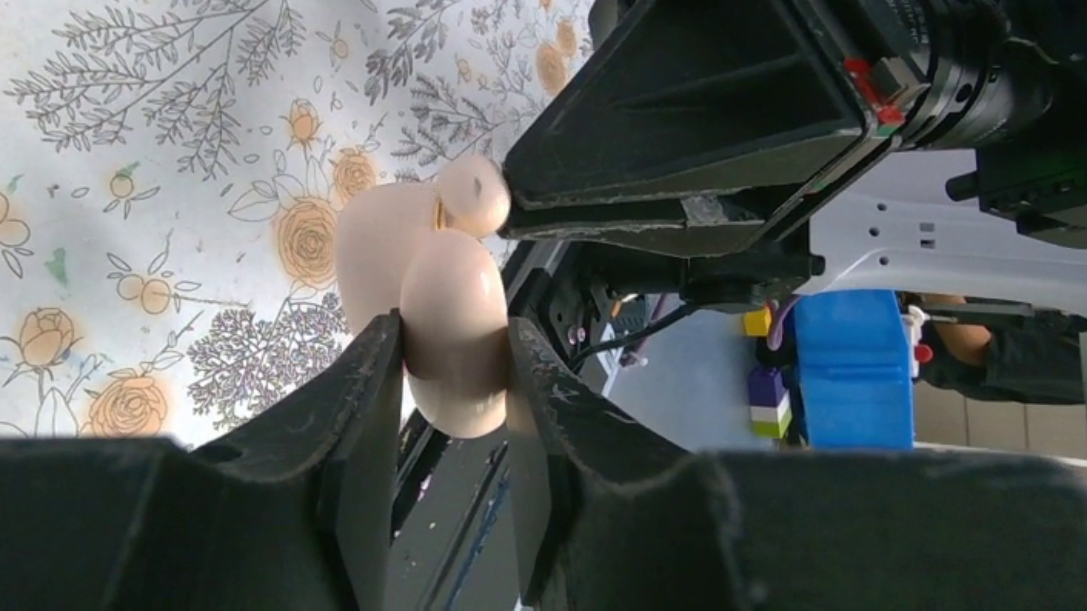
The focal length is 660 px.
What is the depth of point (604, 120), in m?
0.152
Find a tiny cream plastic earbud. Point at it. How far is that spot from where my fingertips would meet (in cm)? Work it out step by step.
Where the fingertips would meet: at (452, 332), depth ≈ 14.9 cm
Tiny cream plastic earbud: at (451, 294), depth ≈ 13.1 cm
Forward = object depth − fingertip depth = 13.1 − 14.9 = -1.8 cm
Right of the fingertips ≈ 0.0 cm
Down from the fingertips ≈ -1.0 cm
Distance = √(forward² + right² + down²) = √((-1.8)² + 0.0² + (-1.0)²) = 2.1 cm
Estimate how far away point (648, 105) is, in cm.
15.6
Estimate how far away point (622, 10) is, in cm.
21.5
